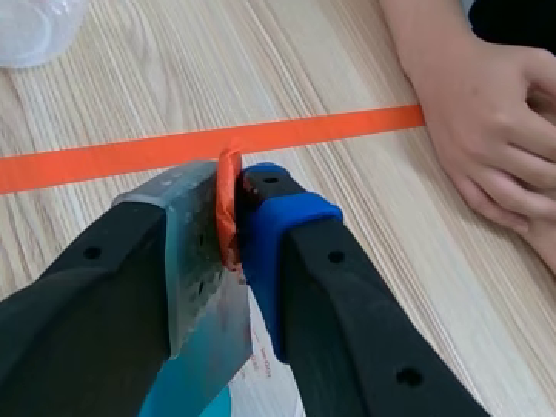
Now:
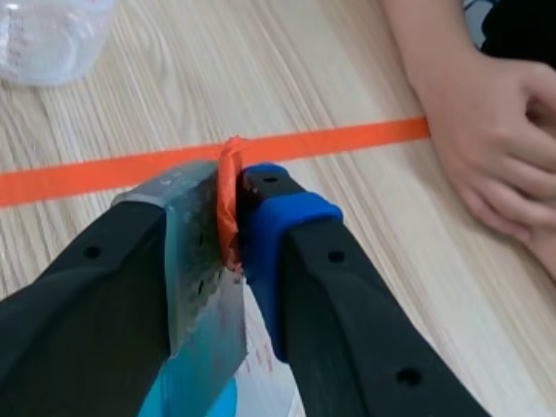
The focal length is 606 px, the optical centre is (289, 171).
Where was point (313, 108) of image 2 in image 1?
[304, 94]
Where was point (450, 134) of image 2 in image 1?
[446, 122]
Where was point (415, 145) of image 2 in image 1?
[409, 133]
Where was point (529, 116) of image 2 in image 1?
[529, 103]
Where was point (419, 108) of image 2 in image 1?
[413, 95]
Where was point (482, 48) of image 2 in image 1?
[477, 34]
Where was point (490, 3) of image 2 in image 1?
out of view
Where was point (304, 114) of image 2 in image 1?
[294, 100]
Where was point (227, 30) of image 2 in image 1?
[212, 10]
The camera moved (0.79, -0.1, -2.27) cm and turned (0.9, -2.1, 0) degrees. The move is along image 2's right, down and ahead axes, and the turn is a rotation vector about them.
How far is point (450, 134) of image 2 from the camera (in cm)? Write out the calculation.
In image 1: (446, 122)
Lens distortion: small
Without the rotation = (446, 122) rotated by (-0.9, 2.1, 0) degrees = (470, 131)
Disparity in x = 470 − 450 = 20 px
Pixels from centre = 470 − 289 = 181 px
Depth = (focal length × move right − pixels from centre × move ahead) ÷ disparity = (606 × 0.79 − 181 × (-2.27)) ÷ 20 = (478.74 − (-410.87)) ÷ 20 = 889.61 ÷ 20 = 44.5 cm
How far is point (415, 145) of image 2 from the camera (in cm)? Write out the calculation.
In image 1: (409, 133)
Lens distortion: small
Without the rotation = (409, 133) rotated by (-0.9, 2.1, 0) degrees = (432, 142)
Disparity in x = 432 − 415 = 17 px
Pixels from centre = 432 − 289 = 143 px
Depth = (focal length × move right − pixels from centre × move ahead) ÷ disparity = (606 × 0.79 − 143 × (-2.27)) ÷ 17 = (478.74 − (-324.61)) ÷ 17 = 803.35 ÷ 17 = 47.3 cm
